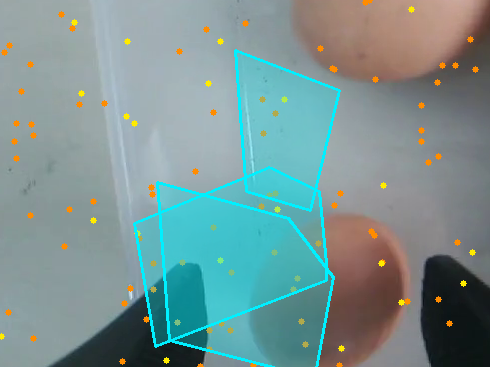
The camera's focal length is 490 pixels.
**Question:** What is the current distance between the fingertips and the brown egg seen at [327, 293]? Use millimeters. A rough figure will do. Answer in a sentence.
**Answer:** The gap from the gripper tips to the brown egg seen at [327, 293] is around 16 millimeters.

